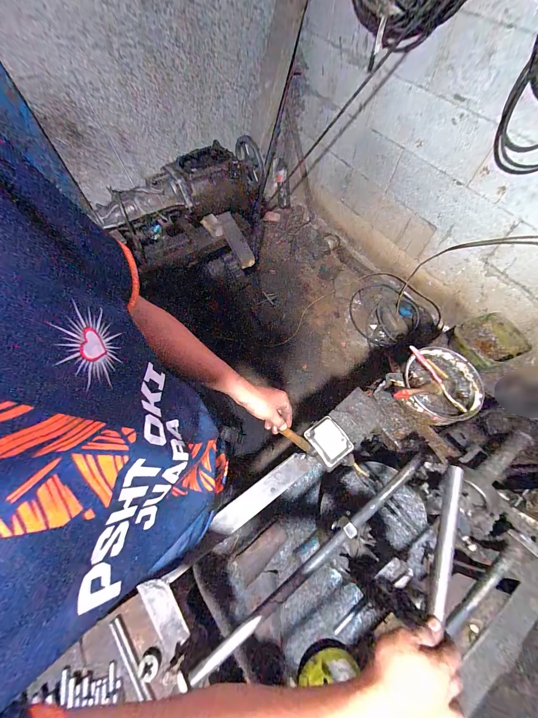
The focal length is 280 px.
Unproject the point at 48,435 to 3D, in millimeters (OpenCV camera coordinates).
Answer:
(-145, 50, 182)

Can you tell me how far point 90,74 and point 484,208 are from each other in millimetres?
1773

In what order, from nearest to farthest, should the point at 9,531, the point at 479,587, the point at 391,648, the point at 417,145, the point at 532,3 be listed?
the point at 9,531 → the point at 391,648 → the point at 479,587 → the point at 532,3 → the point at 417,145

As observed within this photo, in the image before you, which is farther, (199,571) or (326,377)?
(326,377)

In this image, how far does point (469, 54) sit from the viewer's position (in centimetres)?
93.2

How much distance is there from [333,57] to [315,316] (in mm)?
1233

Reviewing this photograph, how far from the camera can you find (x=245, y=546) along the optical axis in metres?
0.882

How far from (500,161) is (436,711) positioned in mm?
1431

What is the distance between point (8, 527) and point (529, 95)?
1.455 meters

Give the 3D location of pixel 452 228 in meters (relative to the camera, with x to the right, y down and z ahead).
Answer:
(0.829, -0.592, 1.250)

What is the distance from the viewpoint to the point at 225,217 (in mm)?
1072

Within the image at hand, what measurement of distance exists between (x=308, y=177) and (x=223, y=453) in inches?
73.04

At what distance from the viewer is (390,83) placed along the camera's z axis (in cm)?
112.9

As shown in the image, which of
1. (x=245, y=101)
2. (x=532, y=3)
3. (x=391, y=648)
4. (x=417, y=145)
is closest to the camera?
(x=391, y=648)

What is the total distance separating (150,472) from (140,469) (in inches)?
0.71

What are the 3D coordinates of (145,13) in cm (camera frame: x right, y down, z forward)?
(-52.8, -147.0, 117.6)

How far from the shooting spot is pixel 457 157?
1.081 meters

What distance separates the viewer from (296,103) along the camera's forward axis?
1.636m

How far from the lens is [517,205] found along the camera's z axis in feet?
3.328

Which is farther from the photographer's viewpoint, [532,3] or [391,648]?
[532,3]

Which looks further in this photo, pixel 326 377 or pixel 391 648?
pixel 326 377

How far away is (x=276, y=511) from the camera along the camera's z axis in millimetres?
909

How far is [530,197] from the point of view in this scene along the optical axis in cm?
97.3
